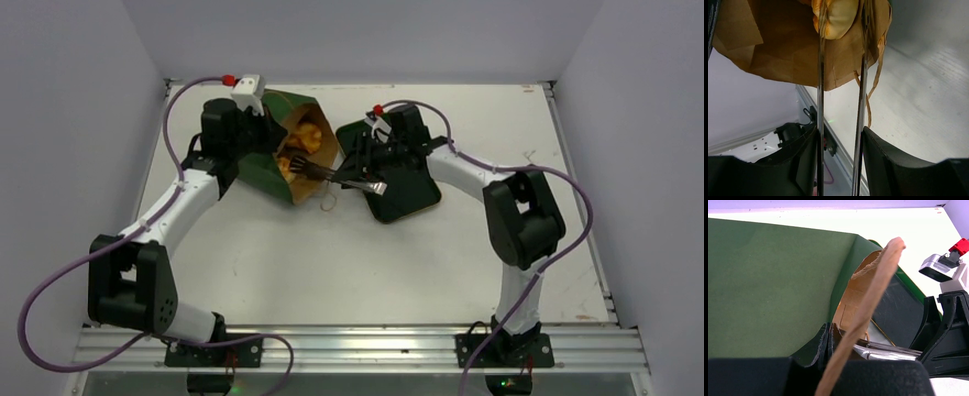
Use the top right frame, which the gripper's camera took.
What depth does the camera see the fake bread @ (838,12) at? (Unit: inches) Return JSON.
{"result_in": 6.9}
